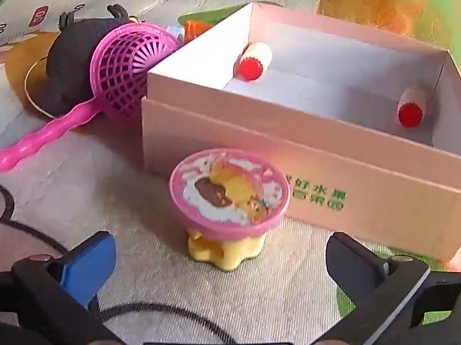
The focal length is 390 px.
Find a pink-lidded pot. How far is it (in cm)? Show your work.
Position in the image: (228, 194)
Edges: (173, 202), (288, 184)
Apparent span = sqrt((288 - 173)^2 + (202 - 184)^2) = 116 px
Physical span: about 5.4 cm
Depth = focal length * physical span / apparent span = 390 * 5.4 / 116 = 18.2 cm
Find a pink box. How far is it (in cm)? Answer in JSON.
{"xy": [343, 93], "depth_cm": 34.9}
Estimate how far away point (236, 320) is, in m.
0.164
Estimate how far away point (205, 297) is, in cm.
17.4
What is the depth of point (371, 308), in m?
0.068
